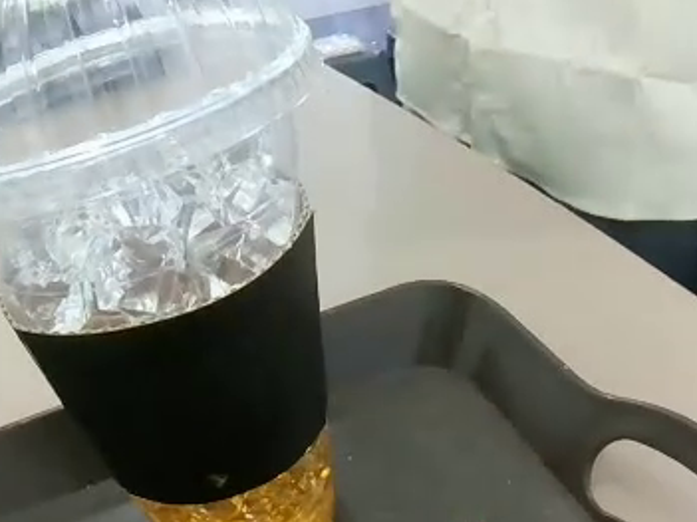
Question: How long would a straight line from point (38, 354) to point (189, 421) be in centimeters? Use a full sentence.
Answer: Going straight from point (38, 354) to point (189, 421) covers 3 cm.

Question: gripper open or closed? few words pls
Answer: Can't tell, gripper not visible

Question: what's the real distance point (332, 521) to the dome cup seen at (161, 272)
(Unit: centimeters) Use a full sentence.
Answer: From point (332, 521) to the dome cup seen at (161, 272) it is 13 cm.

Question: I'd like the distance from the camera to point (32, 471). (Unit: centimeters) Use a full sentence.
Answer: Measured from the camera, point (32, 471) is 24 cm away.

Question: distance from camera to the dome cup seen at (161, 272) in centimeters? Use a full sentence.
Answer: From the viewpoint of this photo, the dome cup seen at (161, 272) is 12 cm away.

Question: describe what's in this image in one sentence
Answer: A clear plastic cup with a domed lid, a black sleeve, ice-like clear pieces and amber contents at the bottom stands by a dark grey tray on a light table, with a pale crumpled item in the background.

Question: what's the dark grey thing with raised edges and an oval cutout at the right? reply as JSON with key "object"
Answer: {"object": "tray"}

